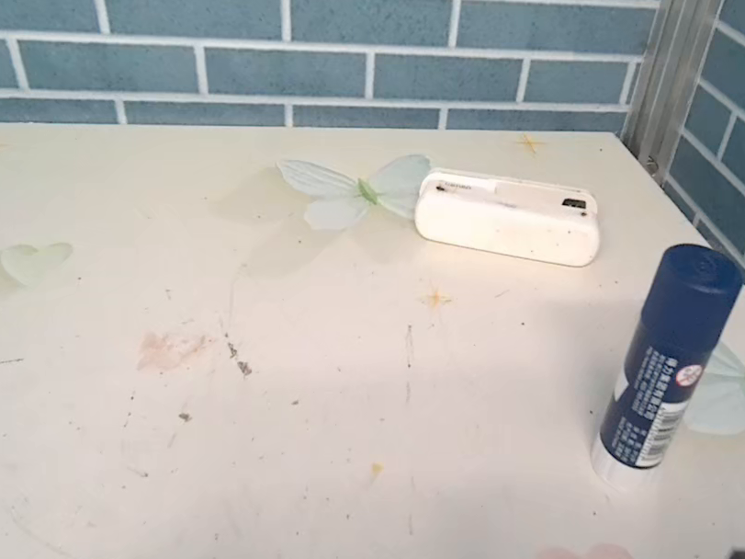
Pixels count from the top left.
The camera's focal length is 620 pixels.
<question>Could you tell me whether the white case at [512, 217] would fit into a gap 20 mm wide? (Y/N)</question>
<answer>N.</answer>
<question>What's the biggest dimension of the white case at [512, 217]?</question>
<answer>103 mm.</answer>
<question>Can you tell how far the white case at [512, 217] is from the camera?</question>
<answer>355 mm.</answer>
